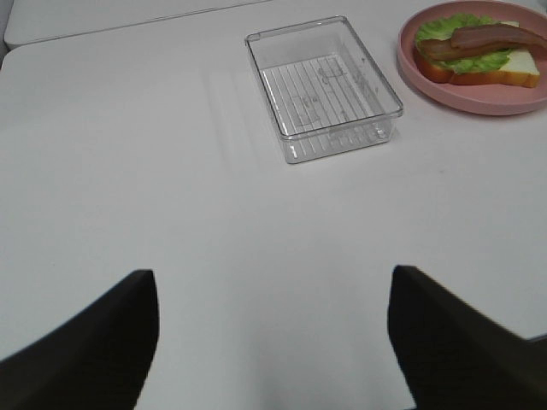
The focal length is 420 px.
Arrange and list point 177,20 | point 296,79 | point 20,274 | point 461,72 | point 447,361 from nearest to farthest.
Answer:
point 447,361, point 20,274, point 461,72, point 296,79, point 177,20

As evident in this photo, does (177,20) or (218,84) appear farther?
(177,20)

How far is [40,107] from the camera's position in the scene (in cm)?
55.0

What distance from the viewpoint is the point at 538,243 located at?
1.274ft

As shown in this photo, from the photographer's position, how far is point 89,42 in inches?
24.98

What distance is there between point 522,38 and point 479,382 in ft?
1.80

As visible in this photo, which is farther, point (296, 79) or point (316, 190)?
point (296, 79)

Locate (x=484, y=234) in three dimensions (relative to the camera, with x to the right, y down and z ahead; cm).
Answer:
(19.8, 4.5, 39.7)

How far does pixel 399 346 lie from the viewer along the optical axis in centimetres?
11.3

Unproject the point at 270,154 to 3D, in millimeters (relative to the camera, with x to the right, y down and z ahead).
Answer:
(-2, -37, 476)

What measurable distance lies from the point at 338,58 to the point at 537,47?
245mm

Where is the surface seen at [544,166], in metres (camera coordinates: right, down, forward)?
(0.283, -0.021, 0.441)

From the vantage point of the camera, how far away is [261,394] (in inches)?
12.77

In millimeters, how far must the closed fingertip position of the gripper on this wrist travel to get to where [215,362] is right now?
250

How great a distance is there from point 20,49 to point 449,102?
607 millimetres

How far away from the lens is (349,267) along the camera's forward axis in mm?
384

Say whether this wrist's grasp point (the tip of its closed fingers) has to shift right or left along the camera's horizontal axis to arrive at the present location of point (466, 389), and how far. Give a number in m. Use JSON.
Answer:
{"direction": "right", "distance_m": 0.036}

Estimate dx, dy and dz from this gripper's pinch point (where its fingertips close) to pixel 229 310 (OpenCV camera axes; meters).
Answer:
(-0.037, 0.076, 0.246)

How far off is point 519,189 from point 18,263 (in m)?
0.50

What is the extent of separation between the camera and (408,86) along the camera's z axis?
530mm

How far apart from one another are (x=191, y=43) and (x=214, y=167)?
0.24 meters

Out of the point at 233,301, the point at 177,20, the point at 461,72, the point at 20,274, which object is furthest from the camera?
the point at 177,20

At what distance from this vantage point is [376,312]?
35.8cm

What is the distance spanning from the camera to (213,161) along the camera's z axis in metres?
0.47

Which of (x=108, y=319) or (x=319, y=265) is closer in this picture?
(x=108, y=319)

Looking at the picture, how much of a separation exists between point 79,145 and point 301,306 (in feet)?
1.07

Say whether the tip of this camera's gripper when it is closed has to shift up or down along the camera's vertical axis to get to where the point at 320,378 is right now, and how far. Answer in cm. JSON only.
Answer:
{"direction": "down", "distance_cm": 11.7}
